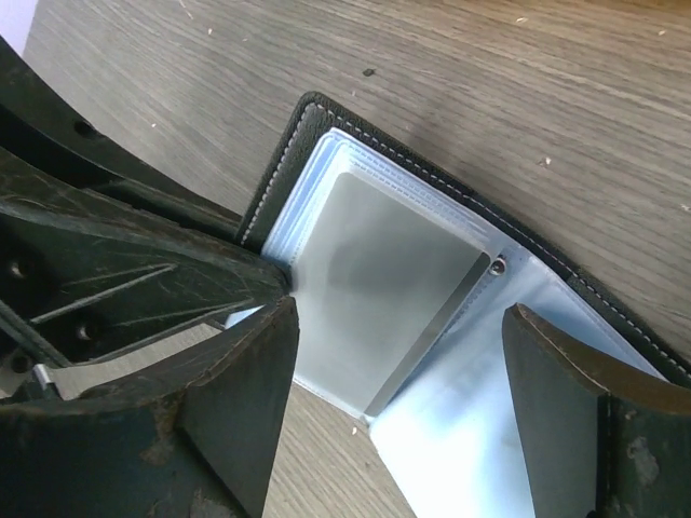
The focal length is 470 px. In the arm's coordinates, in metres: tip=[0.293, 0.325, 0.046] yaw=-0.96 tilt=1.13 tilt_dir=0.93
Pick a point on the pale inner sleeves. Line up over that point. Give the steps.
Pale inner sleeves: pixel (456, 432)
Going straight down, the gripper lands at: (408, 313)
Gap right in the image ≈ 0.004 m
Gap up in the image ≈ -0.041 m
Image right, in the arm's axes = (cos(yaw), sin(yaw)) = (cos(-0.96), sin(-0.96)) = (0.574, -0.819)
Image up, in the arm's axes = (-sin(yaw), cos(yaw)) = (0.819, 0.574)
Move = gap right * image right + gap up * image up = 0.004 * (0.574, -0.819) + (-0.041) * (0.819, 0.574) = (-0.031, -0.027) m
Target = tip + move = (0.293, 0.325) + (-0.031, -0.027) = (0.262, 0.298) m
Distance to move = sqrt((-0.031)^2 + (-0.027)^2) = 0.041 m
Already lined up (within 0.02 m)? 0.041 >= 0.02, so no
